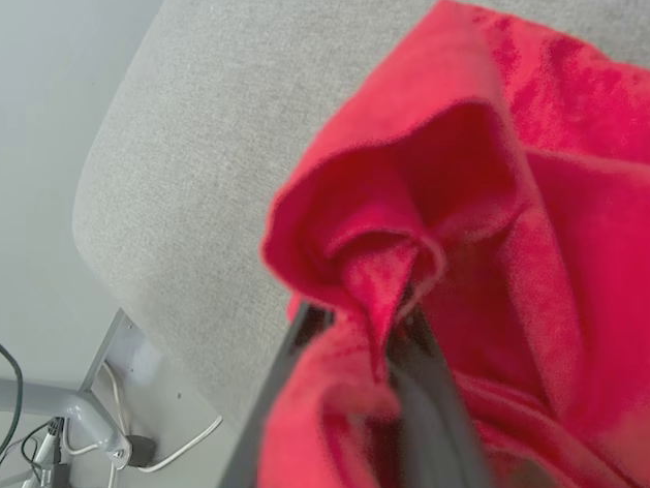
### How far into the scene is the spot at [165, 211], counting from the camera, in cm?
35.0 centimeters

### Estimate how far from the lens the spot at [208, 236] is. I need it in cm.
30.6 centimeters

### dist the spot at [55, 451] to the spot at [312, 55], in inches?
45.5 inches

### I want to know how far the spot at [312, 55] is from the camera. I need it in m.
0.285 meters

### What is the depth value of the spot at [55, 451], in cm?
111.6 centimeters

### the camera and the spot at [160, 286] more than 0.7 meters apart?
no

